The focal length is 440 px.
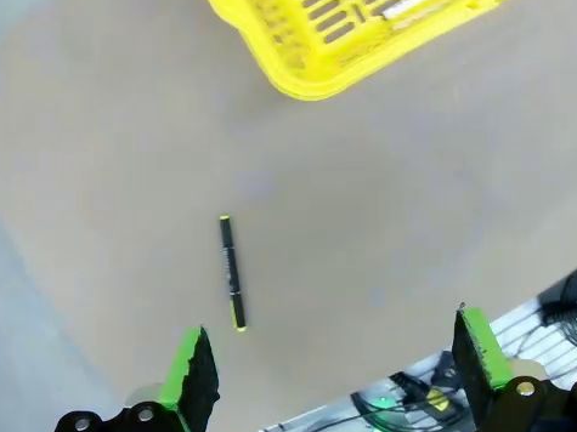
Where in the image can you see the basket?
(320, 58)

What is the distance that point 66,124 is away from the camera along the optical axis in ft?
1.470

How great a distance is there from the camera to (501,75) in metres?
0.399

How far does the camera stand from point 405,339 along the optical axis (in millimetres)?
480

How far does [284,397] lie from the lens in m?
0.511

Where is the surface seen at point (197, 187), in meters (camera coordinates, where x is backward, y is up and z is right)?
(-0.453, 0.029, -0.095)

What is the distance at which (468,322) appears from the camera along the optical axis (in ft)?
0.399

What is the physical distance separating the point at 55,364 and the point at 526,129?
186.6 cm

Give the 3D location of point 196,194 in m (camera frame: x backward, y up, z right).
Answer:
(-0.455, 0.022, -0.097)

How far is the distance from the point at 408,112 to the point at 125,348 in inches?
17.01

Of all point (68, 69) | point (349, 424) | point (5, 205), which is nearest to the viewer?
point (68, 69)

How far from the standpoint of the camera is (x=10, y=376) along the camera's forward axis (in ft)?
5.455

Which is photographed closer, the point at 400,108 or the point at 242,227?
the point at 400,108

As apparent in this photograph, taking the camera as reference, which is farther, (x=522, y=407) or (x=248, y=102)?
(x=248, y=102)

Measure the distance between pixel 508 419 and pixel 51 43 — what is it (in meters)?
0.527

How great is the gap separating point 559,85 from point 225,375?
50.8 centimetres

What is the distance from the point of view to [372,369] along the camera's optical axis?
1.619ft

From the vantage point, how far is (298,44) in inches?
15.56
